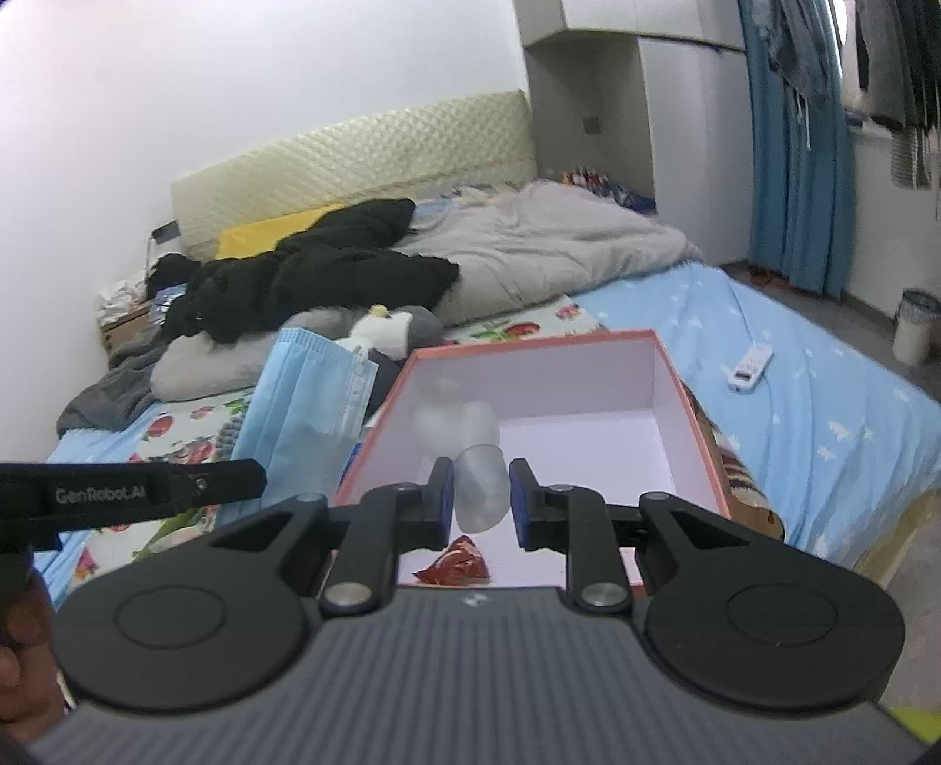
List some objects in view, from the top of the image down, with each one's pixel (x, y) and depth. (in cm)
1. white cabinet: [698, 104], 161.8 cm
2. blue curtain: [804, 198], 157.7 cm
3. yellow pillow: [249, 240], 172.1 cm
4. gray blanket: [541, 242], 100.0 cm
5. black jacket: [343, 260], 79.2 cm
6. gray plush toy: [394, 334], 66.7 cm
7. gray blanket: [196, 366], 81.4 cm
8. white remote control: [744, 378], 53.9 cm
9. gray blanket: [113, 403], 76.9 cm
10. white box: [610, 414], 55.0 cm
11. red snack packet: [462, 564], 37.0 cm

